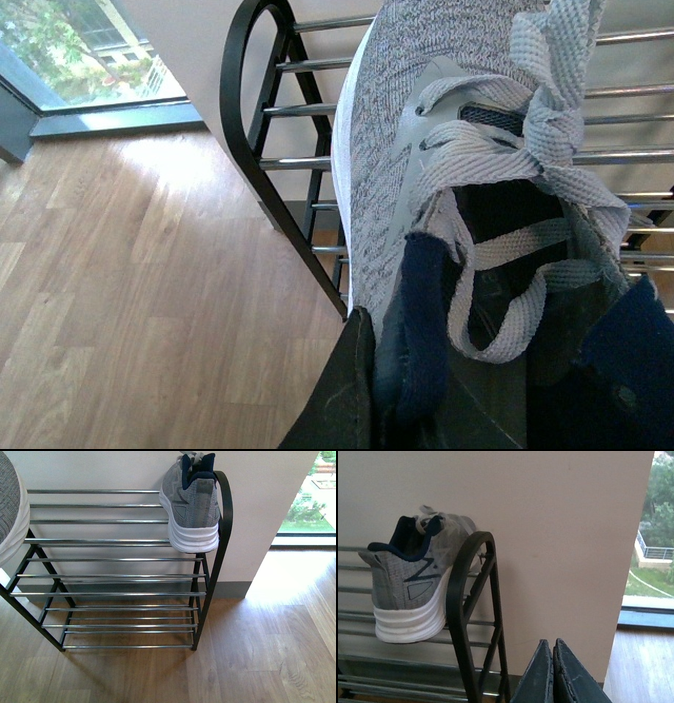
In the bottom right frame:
Query: Estimate depth: the sneaker at 411,582.
A: 30.6 cm B: 14.0 cm C: 146.5 cm D: 66.9 cm
Result: A
Query: Could you check which is nearer to the camera, the spot at pixel 658,616 or the spot at pixel 474,533?
A: the spot at pixel 474,533 B: the spot at pixel 658,616
Result: A
Query: need distance the sneaker at 411,582 to the spot at pixel 381,599
A: 1.8 cm B: 3.5 cm
Result: B
Query: In terms of distance from the camera, does the spot at pixel 515,456 exceed the spot at pixel 381,599?
A: Yes B: No
Result: A
